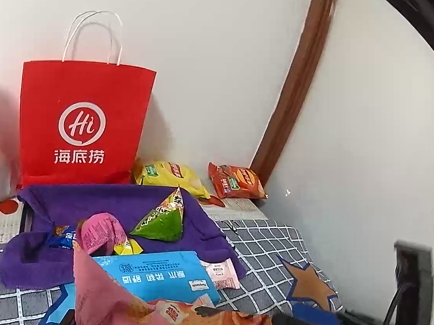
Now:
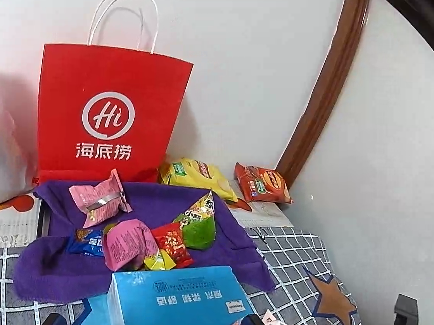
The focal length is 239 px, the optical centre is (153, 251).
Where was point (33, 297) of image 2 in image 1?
[16, 285]
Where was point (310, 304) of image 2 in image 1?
[284, 289]
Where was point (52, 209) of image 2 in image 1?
[34, 209]
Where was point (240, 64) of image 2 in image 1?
[206, 68]
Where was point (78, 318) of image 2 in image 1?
[55, 302]
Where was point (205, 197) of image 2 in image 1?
[174, 193]
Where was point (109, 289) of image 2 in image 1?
hidden
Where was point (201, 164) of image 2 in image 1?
[173, 165]
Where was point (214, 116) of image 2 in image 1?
[184, 120]
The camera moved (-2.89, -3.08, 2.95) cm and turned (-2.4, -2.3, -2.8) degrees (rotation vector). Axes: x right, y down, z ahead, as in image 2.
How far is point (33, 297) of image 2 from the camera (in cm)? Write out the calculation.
Match in image 1: (16, 285)
Lens distortion: too large to triangulate
Depth ≈ 25.6 cm
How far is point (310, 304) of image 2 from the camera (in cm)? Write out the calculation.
Match in image 1: (284, 289)
Lens distortion: too large to triangulate
Depth ≈ 36.4 cm
